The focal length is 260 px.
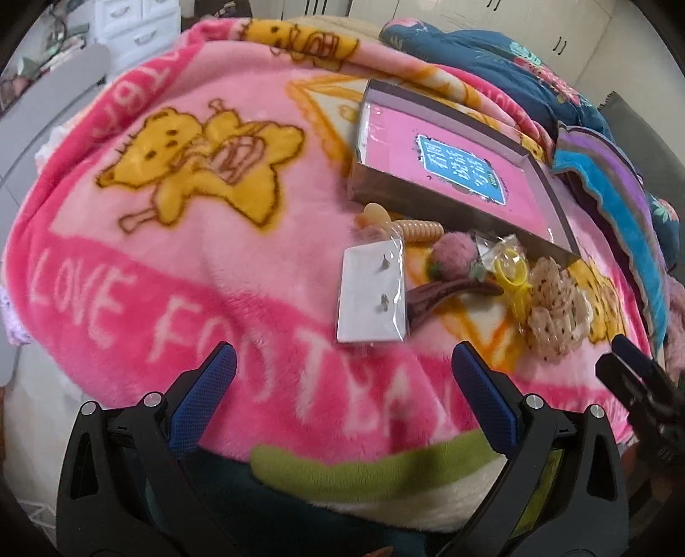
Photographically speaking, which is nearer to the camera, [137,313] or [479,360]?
[479,360]

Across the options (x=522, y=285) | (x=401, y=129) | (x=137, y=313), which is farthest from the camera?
(x=401, y=129)

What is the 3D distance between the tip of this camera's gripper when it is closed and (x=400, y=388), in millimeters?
50

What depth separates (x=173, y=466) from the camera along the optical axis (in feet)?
0.134

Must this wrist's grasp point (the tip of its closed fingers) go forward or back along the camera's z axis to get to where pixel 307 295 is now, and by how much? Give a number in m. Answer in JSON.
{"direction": "forward", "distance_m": 0.035}

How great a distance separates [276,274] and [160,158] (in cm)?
17.7

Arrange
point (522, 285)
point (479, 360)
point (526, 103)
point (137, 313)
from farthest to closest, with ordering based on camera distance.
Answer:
point (526, 103) → point (522, 285) → point (137, 313) → point (479, 360)

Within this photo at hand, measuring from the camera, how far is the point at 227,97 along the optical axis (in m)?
0.262

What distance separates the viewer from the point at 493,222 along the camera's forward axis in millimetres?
210

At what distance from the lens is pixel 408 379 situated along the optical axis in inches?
5.74

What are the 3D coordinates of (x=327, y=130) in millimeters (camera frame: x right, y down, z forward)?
(-16, -162, 267)

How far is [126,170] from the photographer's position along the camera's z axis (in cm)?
17.8

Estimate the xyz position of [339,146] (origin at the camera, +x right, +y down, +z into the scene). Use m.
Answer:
(-0.003, -0.136, 0.260)

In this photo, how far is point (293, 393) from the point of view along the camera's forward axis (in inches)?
4.97

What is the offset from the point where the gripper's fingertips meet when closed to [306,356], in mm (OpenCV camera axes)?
(-19, 9, 4)

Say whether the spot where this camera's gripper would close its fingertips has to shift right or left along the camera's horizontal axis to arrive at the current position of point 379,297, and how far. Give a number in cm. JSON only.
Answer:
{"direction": "right", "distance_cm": 2.2}

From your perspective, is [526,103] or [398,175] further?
[526,103]

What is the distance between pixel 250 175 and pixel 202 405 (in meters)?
0.184

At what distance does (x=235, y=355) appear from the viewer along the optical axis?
110mm

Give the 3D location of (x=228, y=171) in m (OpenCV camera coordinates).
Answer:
(-0.098, -0.088, 0.201)

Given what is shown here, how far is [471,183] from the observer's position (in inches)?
11.14

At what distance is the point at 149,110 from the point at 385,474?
423 millimetres

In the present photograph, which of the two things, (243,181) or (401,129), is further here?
(401,129)

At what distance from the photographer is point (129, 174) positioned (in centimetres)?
17.7

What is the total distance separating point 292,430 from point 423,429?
77mm

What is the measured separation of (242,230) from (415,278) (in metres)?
0.130

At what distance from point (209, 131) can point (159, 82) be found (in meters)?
0.123
